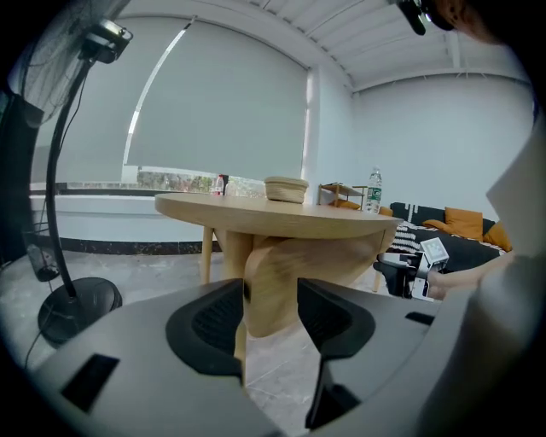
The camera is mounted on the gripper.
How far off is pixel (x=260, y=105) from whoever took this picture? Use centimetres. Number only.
119.6
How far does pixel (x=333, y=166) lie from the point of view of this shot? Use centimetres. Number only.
169.5
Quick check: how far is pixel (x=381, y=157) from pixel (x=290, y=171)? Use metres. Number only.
1.694
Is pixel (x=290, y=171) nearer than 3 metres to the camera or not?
Yes.
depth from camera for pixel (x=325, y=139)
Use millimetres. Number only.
1525
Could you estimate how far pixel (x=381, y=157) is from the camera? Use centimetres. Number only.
170.7
